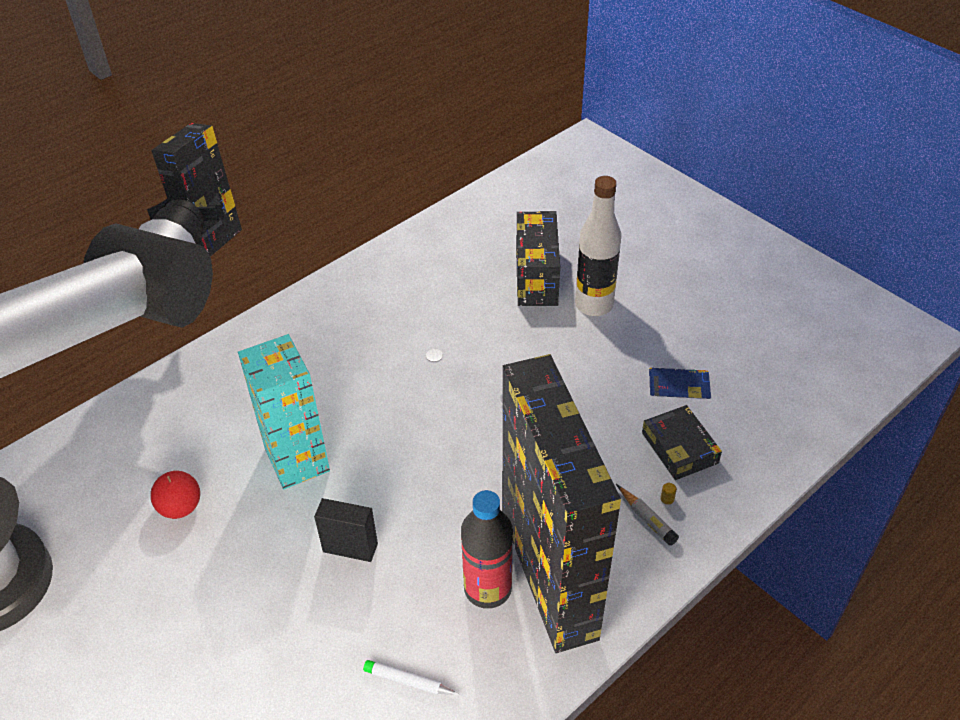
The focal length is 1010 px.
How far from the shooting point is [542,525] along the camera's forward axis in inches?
42.36

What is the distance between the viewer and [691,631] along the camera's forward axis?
220.2 cm

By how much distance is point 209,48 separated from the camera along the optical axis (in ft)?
12.778

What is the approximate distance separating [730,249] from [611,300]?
0.251 metres

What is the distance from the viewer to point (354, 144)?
11.323 ft

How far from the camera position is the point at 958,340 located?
1497mm

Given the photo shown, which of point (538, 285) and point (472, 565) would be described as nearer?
point (472, 565)

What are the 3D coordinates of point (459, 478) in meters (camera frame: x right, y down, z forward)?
(-0.027, 0.158, 1.340)

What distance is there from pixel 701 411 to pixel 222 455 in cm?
66.5

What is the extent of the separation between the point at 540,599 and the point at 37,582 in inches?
23.68

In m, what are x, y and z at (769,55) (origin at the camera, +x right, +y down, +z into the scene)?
(0.435, -0.457, 1.514)

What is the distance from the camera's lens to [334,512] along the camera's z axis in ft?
3.966

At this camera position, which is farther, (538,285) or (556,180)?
(556,180)

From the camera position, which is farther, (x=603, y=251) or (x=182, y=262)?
(x=603, y=251)

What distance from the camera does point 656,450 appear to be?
1.358 metres

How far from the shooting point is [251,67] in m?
3.797

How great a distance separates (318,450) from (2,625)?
422 mm
